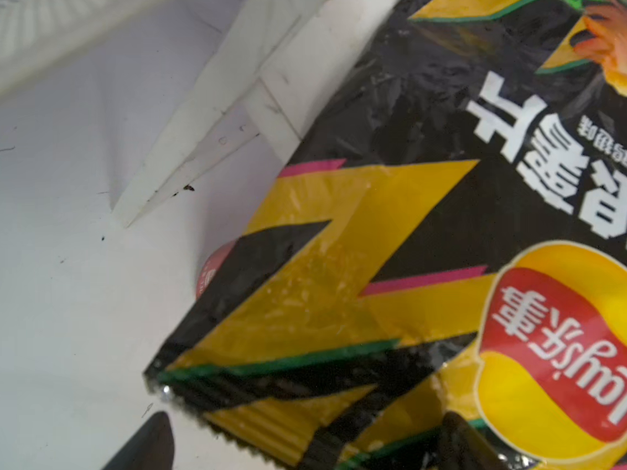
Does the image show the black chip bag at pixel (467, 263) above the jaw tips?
yes
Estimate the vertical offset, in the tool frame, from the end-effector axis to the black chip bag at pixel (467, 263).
up by 3.9 cm
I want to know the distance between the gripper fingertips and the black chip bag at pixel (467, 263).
5.8 cm
